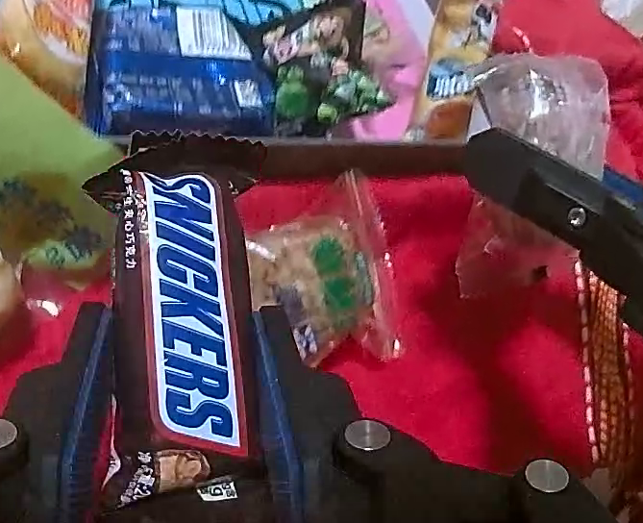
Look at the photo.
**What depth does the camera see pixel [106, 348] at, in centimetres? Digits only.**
10

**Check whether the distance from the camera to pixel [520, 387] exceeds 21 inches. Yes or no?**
no

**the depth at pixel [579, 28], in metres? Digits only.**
0.39

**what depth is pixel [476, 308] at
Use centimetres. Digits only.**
24

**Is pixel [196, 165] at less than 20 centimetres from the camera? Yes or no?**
yes

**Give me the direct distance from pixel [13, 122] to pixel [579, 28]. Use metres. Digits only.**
0.40

